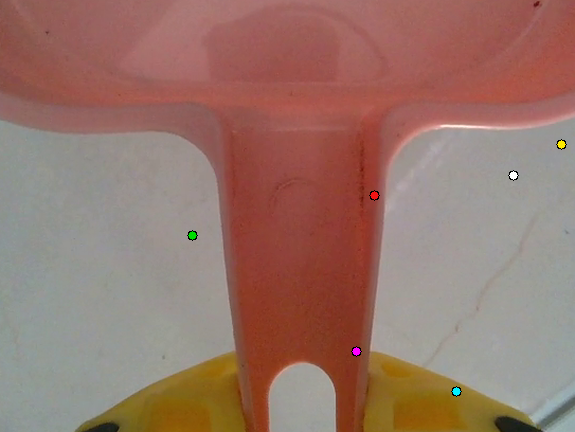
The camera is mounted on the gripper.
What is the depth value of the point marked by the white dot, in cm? Around 15.2cm
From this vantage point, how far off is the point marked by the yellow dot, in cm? Around 14.8cm
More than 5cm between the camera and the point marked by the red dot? Yes
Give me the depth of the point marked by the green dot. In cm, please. Around 16.2cm
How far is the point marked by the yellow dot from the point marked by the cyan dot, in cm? Around 12.1cm
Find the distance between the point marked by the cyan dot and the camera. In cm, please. Around 6.8cm
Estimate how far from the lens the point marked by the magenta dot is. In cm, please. Around 7.1cm
